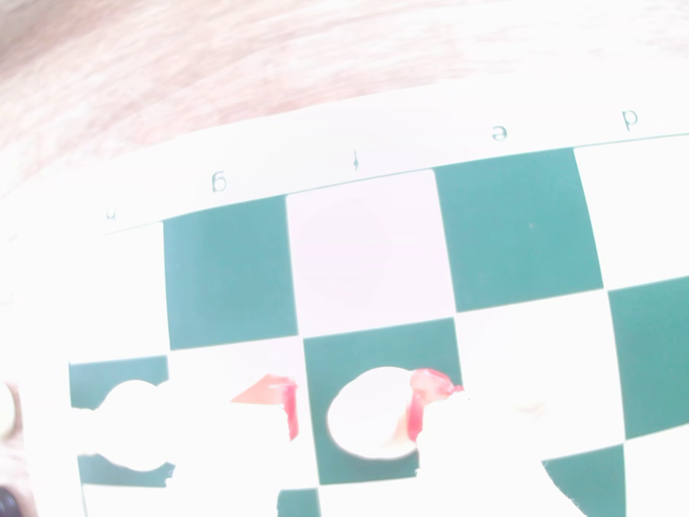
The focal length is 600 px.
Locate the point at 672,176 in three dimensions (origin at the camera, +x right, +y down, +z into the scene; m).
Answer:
(0.086, -0.022, 0.131)

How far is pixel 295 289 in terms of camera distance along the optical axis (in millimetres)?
147

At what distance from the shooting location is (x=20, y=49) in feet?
0.652

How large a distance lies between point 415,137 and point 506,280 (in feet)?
0.143

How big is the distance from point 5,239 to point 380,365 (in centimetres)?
13.8

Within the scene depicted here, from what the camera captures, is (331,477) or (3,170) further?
(3,170)

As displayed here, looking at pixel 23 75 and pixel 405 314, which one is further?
pixel 23 75

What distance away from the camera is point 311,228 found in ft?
0.491

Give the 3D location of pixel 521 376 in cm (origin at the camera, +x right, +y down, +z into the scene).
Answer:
(4.1, 2.7, 13.0)

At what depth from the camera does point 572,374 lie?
0.128 meters

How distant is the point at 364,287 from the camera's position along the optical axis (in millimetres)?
143

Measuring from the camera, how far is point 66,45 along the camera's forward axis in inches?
7.47

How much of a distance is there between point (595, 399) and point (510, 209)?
0.168 feet

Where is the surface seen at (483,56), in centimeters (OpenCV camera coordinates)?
(3.8, -5.6, 15.0)

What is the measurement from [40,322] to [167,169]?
6.5 centimetres

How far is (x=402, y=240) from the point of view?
5.66 inches

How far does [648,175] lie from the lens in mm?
133

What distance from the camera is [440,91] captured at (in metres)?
0.150

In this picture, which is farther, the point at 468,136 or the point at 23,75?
the point at 23,75

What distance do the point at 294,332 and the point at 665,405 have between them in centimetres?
9.5

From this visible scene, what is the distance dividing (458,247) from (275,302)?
1.85 inches
